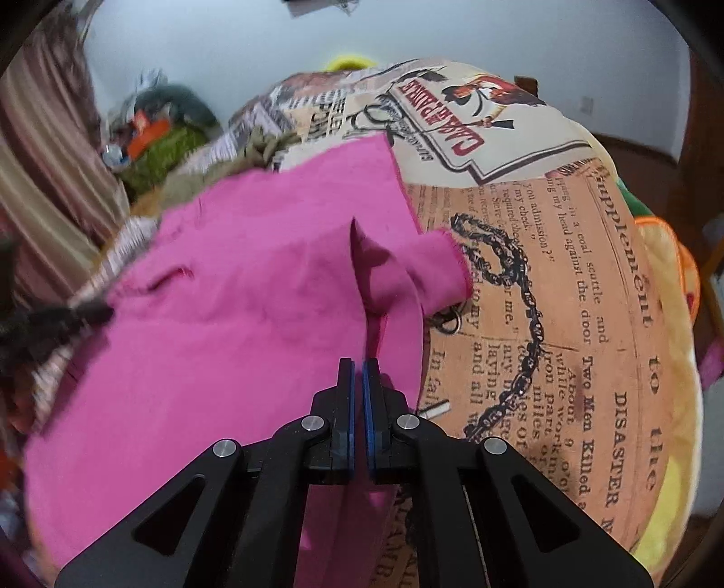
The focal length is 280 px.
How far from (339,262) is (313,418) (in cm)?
7.6

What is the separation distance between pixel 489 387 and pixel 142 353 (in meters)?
0.229

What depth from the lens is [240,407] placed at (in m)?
0.126

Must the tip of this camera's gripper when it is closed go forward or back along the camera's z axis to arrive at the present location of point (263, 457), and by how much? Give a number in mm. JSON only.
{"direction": "back", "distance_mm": 64}

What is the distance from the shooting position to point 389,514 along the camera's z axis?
8.8 cm

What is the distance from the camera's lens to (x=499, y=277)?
0.531 feet

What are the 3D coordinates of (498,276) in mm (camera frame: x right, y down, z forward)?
(92, -15, 162)

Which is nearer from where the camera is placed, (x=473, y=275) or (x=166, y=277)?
(x=473, y=275)

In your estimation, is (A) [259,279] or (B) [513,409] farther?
(A) [259,279]

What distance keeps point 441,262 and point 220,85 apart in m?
1.732

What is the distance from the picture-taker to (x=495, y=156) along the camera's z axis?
0.727ft

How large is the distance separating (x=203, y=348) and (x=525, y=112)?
1.283 feet

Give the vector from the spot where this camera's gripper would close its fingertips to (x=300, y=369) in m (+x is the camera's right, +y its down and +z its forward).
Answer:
(-0.028, -0.002, 0.006)

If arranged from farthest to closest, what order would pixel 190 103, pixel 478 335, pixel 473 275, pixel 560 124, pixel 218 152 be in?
1. pixel 190 103
2. pixel 218 152
3. pixel 560 124
4. pixel 473 275
5. pixel 478 335

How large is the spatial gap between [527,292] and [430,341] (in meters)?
0.073

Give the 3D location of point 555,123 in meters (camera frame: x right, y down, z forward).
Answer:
(0.222, -0.195, 0.200)

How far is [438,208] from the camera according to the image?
0.211 metres

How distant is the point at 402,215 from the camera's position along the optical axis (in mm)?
203

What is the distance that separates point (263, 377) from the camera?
0.446 feet

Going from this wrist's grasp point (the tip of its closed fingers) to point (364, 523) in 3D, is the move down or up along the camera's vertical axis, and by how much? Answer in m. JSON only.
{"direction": "down", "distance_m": 0.053}

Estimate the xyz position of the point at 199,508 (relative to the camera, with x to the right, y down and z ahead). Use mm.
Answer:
(-33, 45, 41)

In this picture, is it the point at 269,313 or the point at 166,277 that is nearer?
the point at 269,313

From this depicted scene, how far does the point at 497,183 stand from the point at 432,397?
19.5cm

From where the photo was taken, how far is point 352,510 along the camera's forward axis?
3.46 inches

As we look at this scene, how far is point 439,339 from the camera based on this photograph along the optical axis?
0.144 metres

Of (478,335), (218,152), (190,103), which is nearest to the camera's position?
(478,335)

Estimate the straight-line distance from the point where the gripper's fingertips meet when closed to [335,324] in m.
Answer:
0.028
